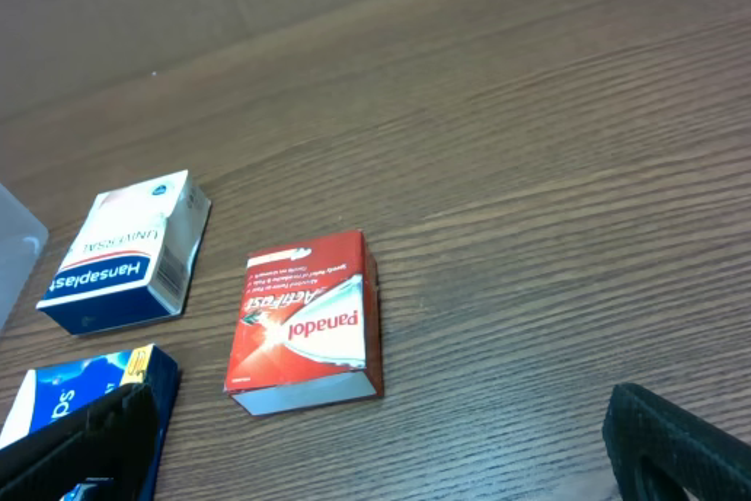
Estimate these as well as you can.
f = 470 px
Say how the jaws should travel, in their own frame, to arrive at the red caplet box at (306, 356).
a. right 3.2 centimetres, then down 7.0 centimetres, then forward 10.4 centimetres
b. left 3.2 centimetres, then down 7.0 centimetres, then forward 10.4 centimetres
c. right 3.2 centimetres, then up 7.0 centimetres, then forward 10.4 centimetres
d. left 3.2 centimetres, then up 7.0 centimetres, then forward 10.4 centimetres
b
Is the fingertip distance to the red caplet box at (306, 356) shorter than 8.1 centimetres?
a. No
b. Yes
a
